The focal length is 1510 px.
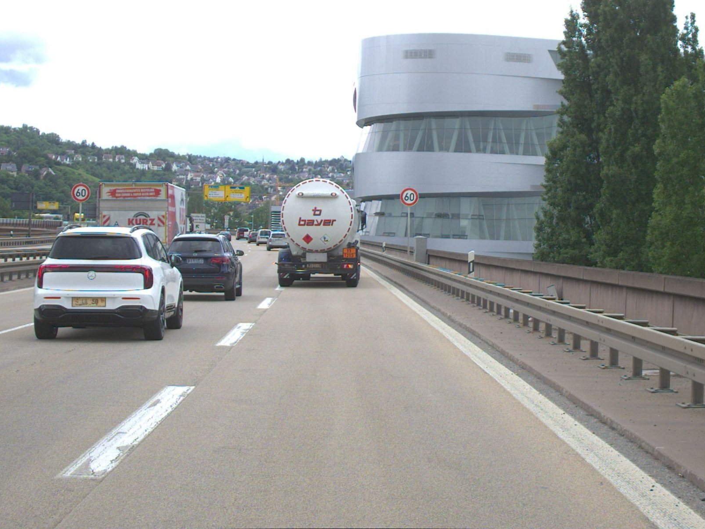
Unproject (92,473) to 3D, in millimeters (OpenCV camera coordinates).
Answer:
(-1692, 1347, 9810)

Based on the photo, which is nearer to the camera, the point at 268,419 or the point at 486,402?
the point at 268,419

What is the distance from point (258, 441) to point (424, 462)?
1620mm

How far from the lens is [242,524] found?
8.08 m

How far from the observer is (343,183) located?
1810 inches

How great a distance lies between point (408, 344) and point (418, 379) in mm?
5597

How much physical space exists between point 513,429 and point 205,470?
10.9 ft

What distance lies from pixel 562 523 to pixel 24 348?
526 inches

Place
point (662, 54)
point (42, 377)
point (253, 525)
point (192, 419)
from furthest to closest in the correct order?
point (662, 54) → point (42, 377) → point (192, 419) → point (253, 525)

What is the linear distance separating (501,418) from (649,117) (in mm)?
58526

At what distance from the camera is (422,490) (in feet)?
30.6

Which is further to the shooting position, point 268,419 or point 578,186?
point 578,186

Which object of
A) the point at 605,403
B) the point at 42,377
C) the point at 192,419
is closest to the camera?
the point at 192,419

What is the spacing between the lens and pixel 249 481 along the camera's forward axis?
957 centimetres

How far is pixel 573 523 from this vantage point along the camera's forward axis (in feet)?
27.1

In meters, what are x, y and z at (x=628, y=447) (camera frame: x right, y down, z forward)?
(2.06, 1.35, 11.27)

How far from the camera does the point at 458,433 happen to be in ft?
39.4

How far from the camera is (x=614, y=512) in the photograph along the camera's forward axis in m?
8.65

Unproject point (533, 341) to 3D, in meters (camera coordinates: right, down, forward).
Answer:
(2.64, 1.12, 22.02)

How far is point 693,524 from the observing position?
8.36 m

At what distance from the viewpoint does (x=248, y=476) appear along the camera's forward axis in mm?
9727

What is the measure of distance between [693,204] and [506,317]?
111 ft

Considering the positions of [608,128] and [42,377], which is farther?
[608,128]
